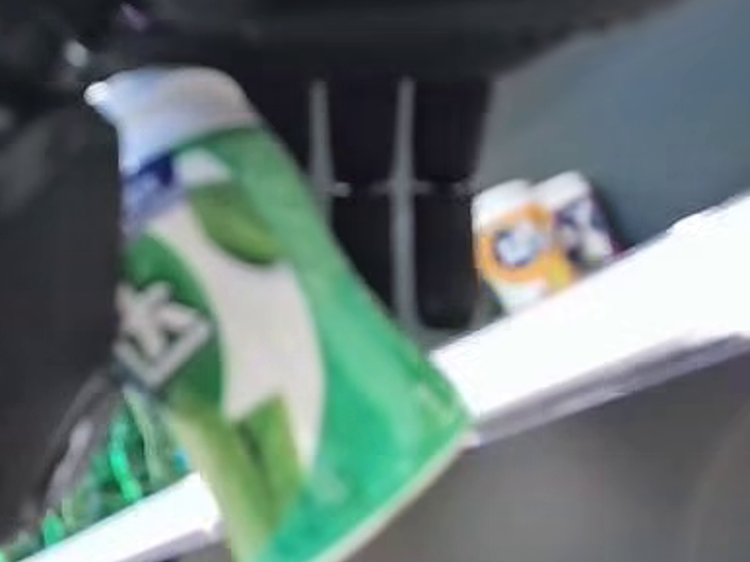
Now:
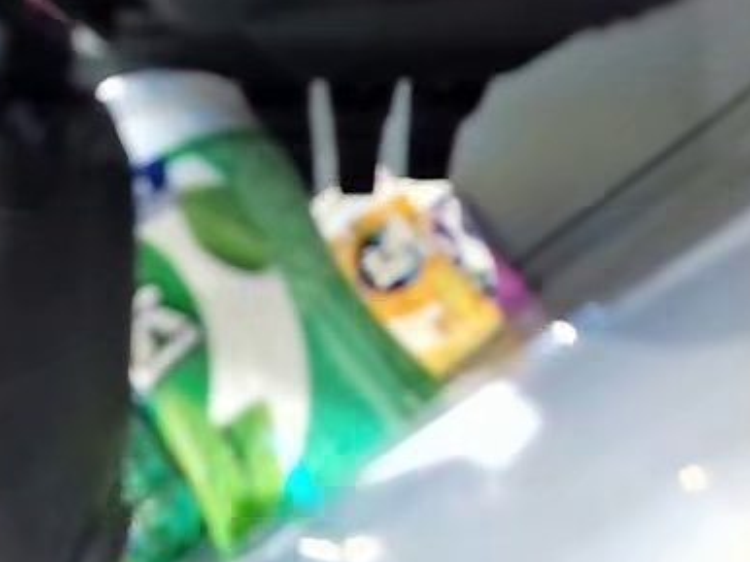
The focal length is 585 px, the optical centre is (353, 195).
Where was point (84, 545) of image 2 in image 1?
on the gripper
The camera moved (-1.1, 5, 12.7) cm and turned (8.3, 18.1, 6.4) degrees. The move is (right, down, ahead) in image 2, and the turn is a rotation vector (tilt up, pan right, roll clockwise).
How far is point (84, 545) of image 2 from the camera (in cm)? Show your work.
Match in image 1: it moves with the camera, so can't triangulate
Estimated depth ~ 6.9 cm
